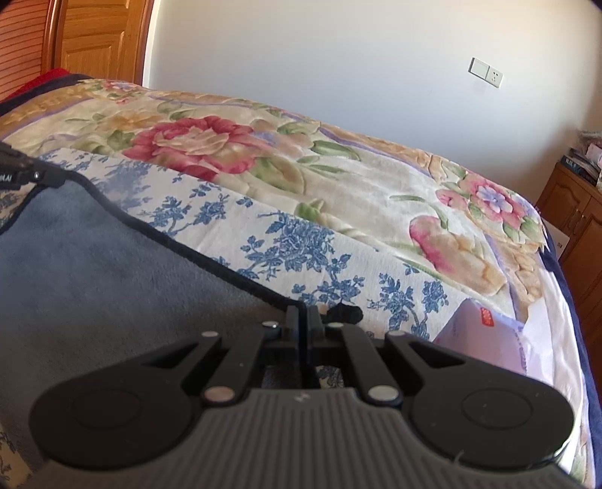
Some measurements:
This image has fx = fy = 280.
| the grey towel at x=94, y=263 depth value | 163 mm |
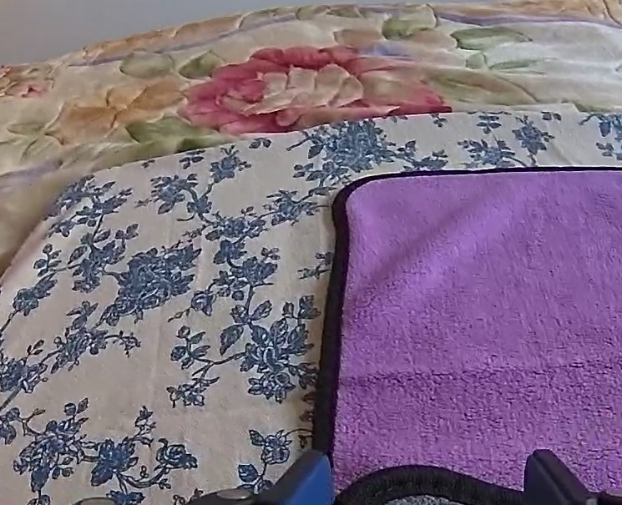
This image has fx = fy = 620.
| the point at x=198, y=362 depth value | 269 mm |
